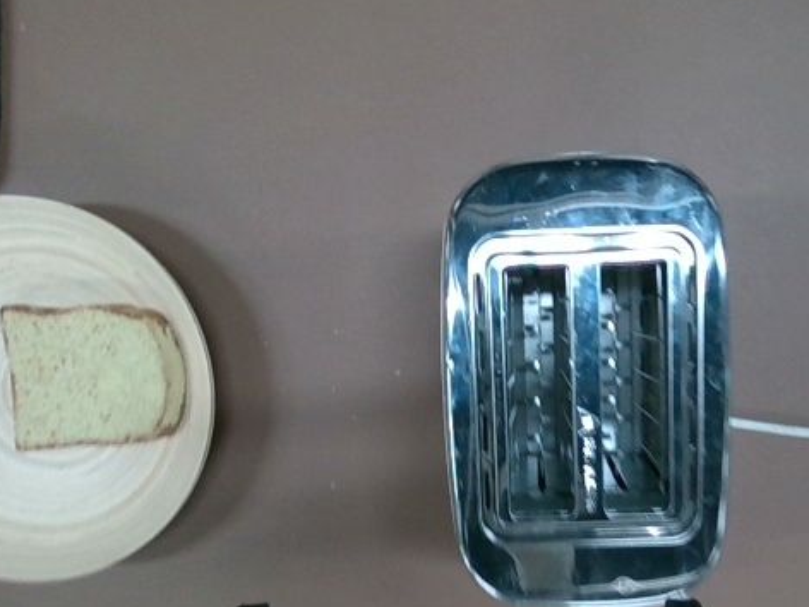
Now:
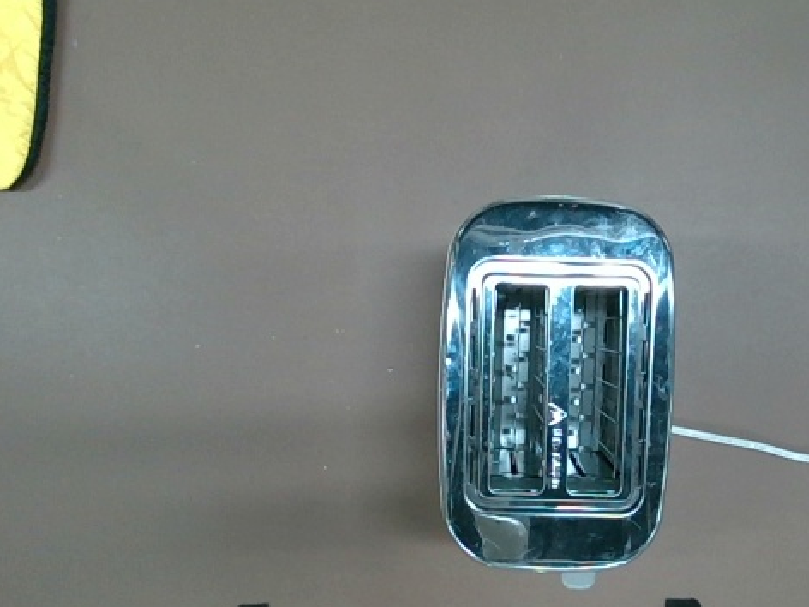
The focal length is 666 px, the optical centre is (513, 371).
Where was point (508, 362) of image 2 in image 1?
[529, 356]
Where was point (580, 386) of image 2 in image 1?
[614, 380]
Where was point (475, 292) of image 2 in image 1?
[478, 278]
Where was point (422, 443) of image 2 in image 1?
[439, 452]
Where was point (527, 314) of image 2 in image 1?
[548, 299]
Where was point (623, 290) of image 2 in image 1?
[660, 264]
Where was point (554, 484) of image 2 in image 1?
[589, 507]
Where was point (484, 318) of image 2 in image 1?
[490, 309]
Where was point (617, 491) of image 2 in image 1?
[666, 507]
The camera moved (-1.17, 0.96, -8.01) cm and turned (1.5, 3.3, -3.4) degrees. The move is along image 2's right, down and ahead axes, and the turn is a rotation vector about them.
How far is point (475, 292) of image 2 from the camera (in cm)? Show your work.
Match in image 1: (478, 278)
Lens distortion: small
With the camera's turn undone = (478, 278) rotated by (-1.5, -3.3, 3.4) degrees = (445, 292)
Disparity in x = 445 - 475 = -30 px
Pixels from centre = 445 - 513 = -68 px
Depth = (focal length * move right - pixels from centre * move ahead) / disparity = (666 * (-1.17) - (-68) * (-8.01)) / (-30) = (-779.22 - 544.68) / (-30) = -1323.9 / (-30) = 44.1 cm
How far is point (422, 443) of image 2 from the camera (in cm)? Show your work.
Match in image 1: (439, 452)
Lens distortion: small
With the camera's turn undone = (439, 452) rotated by (-1.5, -3.3, 3.4) degrees = (394, 465)
Disparity in x = 394 - 422 = -28 px
Pixels from centre = 394 - 513 = -119 px
Depth = (focal length * move right - pixels from centre * move ahead) / disparity = (666 * (-1.17) - (-119) * (-8.01)) / (-28) = (-779.22 - 953.19) / (-28) = -1732.41 / (-28) = 61.9 cm
